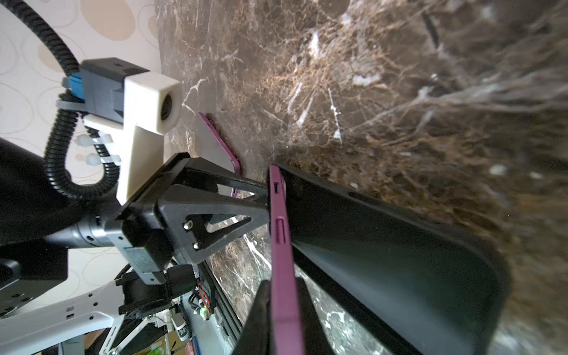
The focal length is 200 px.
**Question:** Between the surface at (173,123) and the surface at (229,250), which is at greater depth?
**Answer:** The surface at (229,250)

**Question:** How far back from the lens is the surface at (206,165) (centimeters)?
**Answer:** Approx. 18.2 centimetres

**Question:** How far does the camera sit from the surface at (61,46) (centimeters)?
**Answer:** Approx. 13.1 centimetres

